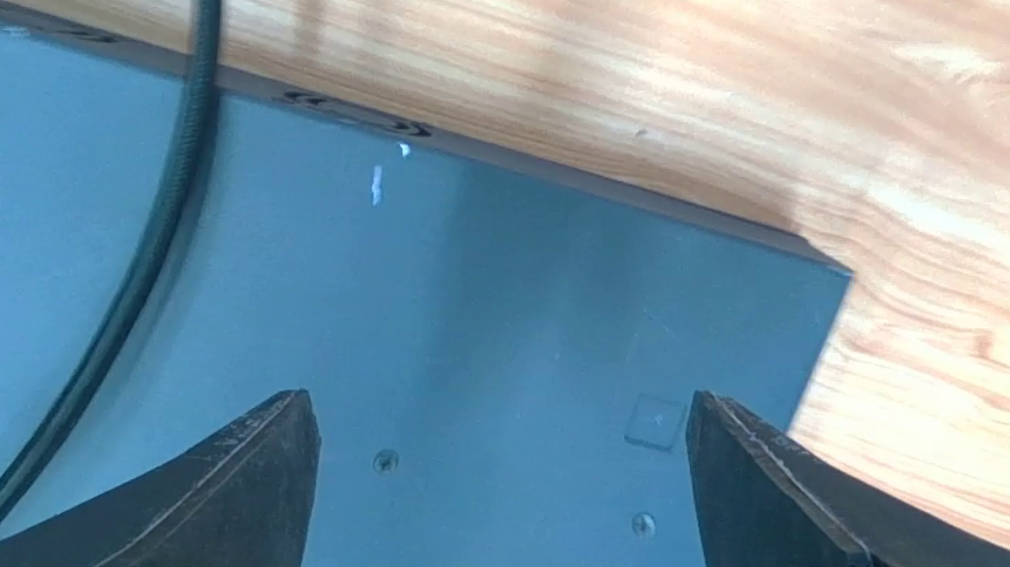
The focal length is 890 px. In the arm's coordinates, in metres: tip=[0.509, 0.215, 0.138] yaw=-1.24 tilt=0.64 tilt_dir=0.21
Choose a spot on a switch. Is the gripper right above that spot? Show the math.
Switch: at (461, 309)
Spot straight below the gripper: (478, 308)
Gap right in the image ≈ -0.004 m
Gap up in the image ≈ -0.001 m
Image right, in the arm's axes = (cos(yaw), sin(yaw)) = (cos(-1.24), sin(-1.24)) = (0.325, -0.946)
Image up, in the arm's axes = (-sin(yaw), cos(yaw)) = (0.946, 0.325)
Move = gap right × image right + gap up × image up = -0.004 × (0.325, -0.946) + (-0.001) × (0.946, 0.325) = (-0.002, 0.003) m
Goal = tip + move = (0.509, 0.215) + (-0.002, 0.003) = (0.507, 0.218) m
Length of the move = √((-0.002)² + 0.003²) = 0.004 m
Lined up (within 0.02 m)? 0.004 < 0.02, so yes
